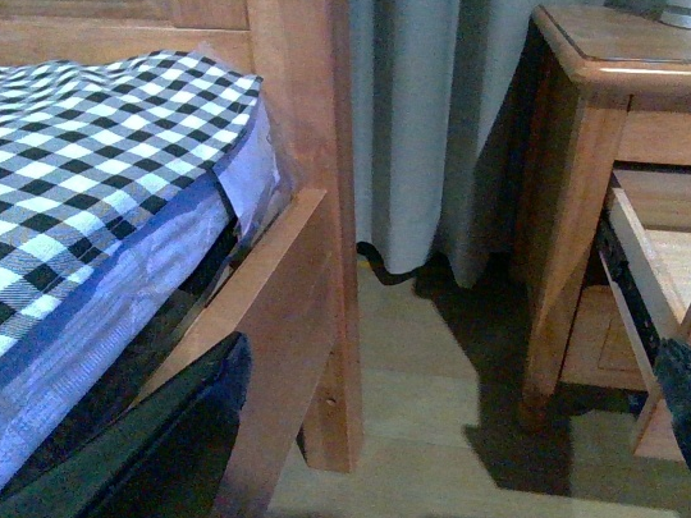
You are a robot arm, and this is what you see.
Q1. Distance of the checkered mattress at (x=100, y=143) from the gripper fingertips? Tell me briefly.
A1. Close to 237 millimetres.

